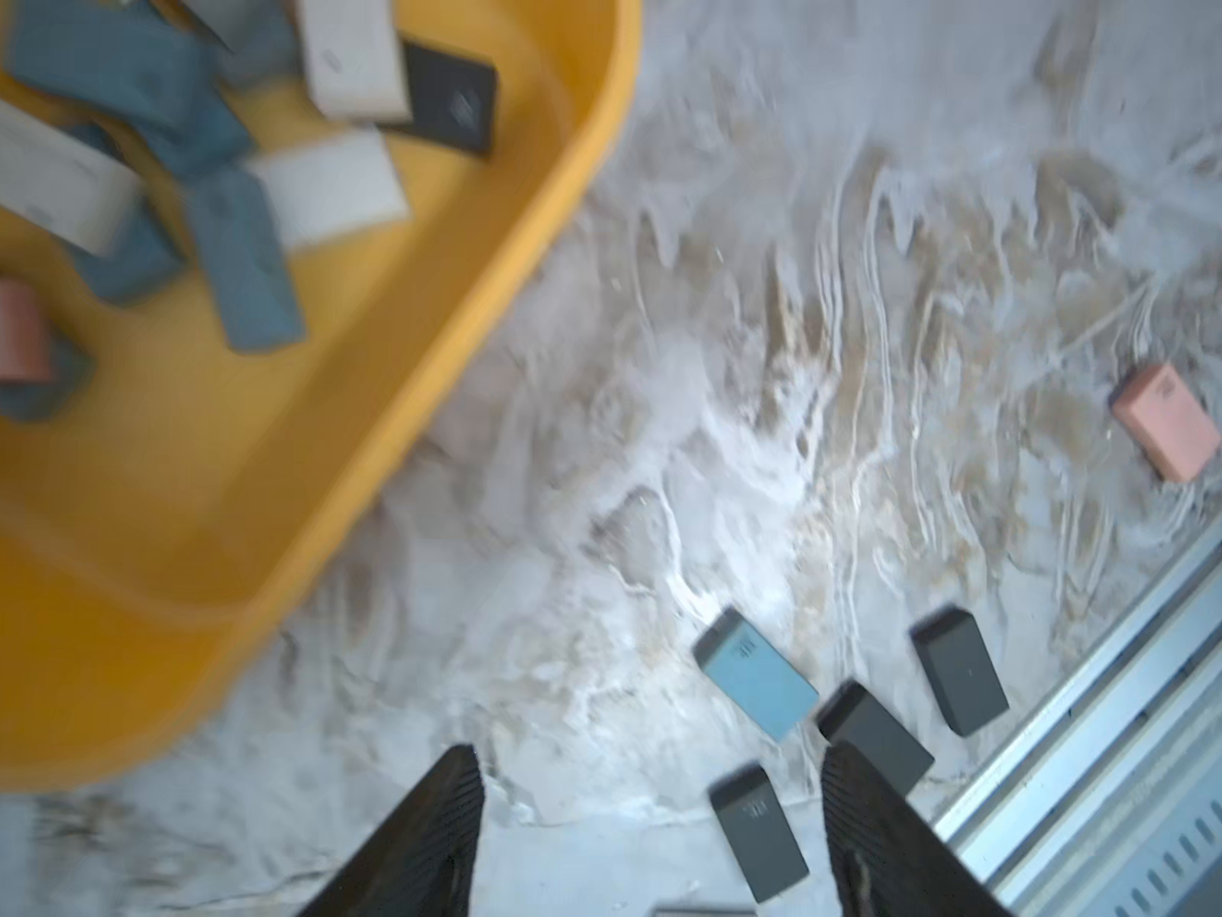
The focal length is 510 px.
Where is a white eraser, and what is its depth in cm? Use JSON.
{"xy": [332, 183], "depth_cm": 15.9}
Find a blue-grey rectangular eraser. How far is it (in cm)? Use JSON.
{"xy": [88, 52], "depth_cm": 13.9}
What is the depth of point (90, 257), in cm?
15.0
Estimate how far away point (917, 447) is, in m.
0.211
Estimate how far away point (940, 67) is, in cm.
19.8
